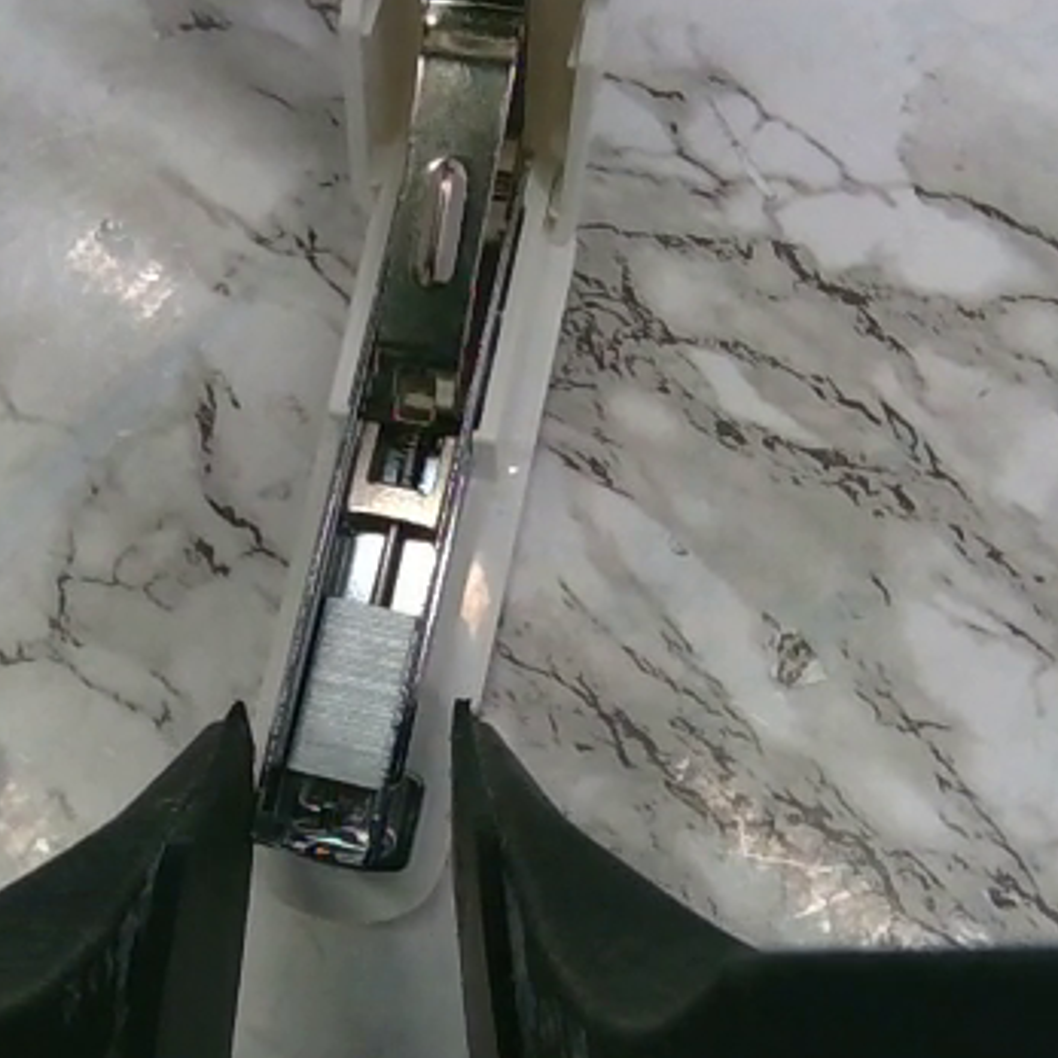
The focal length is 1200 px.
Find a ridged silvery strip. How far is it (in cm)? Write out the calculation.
Location: (370, 678)
Opposite edges: (333, 779), (378, 607)
Size in pixels = √((378 − 333)² + (779 − 607)²) = 178 px
True size ≈ 2.2 cm
Depth = focal length × true size ÷ size in pixels = 1200 × 2.2 ÷ 178 = 14.8 cm
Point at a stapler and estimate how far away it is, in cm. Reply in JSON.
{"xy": [452, 321], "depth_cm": 14.0}
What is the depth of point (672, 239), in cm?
17.6
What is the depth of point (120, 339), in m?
0.182
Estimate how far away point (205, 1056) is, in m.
0.105
